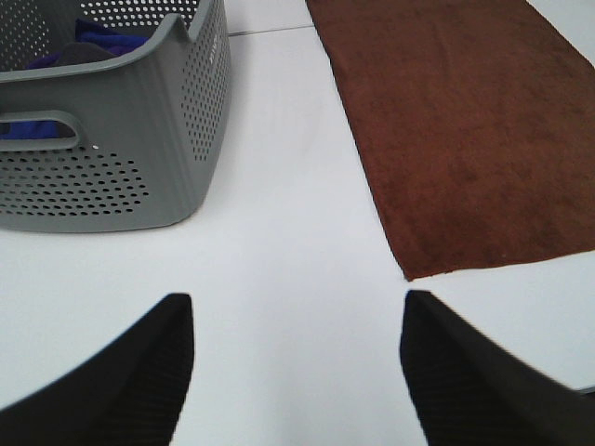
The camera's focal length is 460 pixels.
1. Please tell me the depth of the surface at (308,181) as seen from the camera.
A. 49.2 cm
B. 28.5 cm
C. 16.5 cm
A. 49.2 cm
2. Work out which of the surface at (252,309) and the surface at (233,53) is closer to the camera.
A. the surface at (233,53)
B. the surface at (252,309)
B. the surface at (252,309)
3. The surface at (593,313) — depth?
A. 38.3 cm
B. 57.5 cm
A. 38.3 cm
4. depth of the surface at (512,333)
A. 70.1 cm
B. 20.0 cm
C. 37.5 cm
C. 37.5 cm
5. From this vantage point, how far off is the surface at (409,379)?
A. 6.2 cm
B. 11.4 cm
B. 11.4 cm
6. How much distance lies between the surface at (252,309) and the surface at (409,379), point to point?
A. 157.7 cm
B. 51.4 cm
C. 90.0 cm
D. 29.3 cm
D. 29.3 cm
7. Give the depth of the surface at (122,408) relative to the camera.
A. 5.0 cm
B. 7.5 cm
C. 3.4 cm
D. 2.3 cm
B. 7.5 cm
